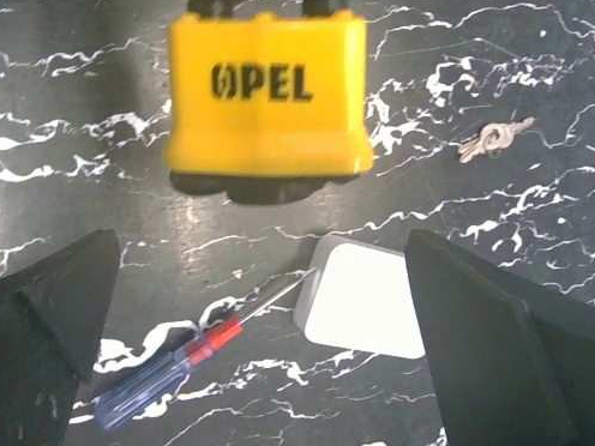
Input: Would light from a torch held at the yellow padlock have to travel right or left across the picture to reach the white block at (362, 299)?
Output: right
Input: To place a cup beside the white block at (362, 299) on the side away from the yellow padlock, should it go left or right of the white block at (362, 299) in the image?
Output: right
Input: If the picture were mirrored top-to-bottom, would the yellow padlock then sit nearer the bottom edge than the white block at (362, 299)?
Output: yes
